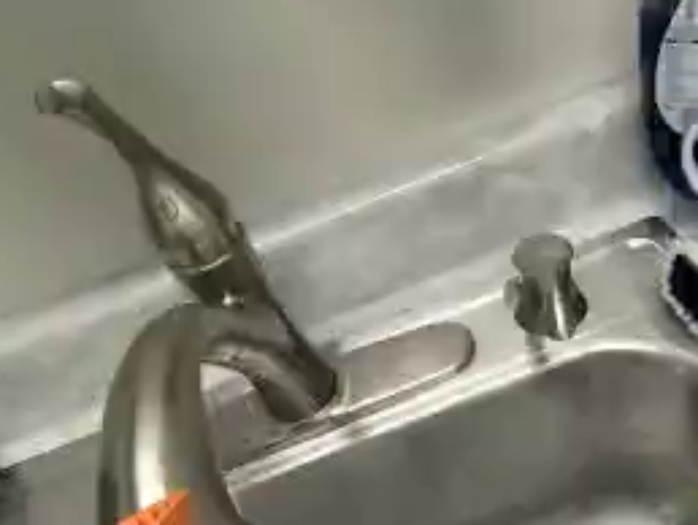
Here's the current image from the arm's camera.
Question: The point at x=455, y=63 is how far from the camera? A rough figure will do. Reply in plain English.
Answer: The point at x=455, y=63 is at a depth of 459 millimeters.

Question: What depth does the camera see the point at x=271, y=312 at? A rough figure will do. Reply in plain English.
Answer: The range from the camera to the point at x=271, y=312 is 399 millimeters.

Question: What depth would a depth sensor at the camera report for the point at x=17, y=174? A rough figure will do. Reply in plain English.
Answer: Along the camera's viewing axis, the point at x=17, y=174 is 454 millimeters out.

